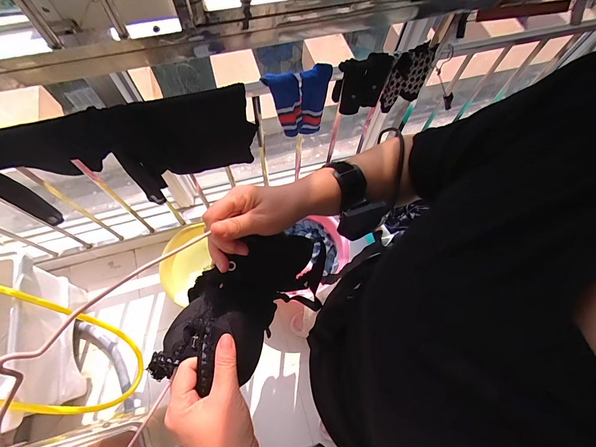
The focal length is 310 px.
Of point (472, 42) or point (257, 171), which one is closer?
point (472, 42)

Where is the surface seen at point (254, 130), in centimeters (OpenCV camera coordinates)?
(-13.2, -28.1, 92.3)

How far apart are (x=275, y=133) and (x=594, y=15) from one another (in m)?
1.341

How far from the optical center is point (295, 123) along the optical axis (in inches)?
35.24

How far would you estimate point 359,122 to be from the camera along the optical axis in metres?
1.691

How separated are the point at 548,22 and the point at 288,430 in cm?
160.3

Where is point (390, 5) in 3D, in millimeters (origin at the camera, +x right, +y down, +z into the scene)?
(211, -495, 695)

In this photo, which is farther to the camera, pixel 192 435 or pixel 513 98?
pixel 513 98

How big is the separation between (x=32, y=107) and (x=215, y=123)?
1.520 meters

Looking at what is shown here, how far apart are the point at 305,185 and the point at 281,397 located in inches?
47.80

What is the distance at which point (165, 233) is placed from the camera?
4.451ft

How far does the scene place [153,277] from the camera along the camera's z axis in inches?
56.46

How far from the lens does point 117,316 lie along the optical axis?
1379mm

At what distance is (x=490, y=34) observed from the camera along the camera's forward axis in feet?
2.751

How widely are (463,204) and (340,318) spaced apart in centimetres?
20.1

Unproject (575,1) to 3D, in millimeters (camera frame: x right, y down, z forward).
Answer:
(649, -519, 716)

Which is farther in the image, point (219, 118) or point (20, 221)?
point (20, 221)

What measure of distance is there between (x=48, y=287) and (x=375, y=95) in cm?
132.7

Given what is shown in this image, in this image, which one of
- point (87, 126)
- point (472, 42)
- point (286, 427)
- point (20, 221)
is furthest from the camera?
point (20, 221)

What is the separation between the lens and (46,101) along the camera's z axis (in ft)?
5.823

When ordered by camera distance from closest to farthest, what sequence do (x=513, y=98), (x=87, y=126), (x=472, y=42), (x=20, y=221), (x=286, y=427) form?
(x=513, y=98) → (x=87, y=126) → (x=472, y=42) → (x=286, y=427) → (x=20, y=221)

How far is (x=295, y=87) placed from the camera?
32.45 inches

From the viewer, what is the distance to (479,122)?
310 millimetres
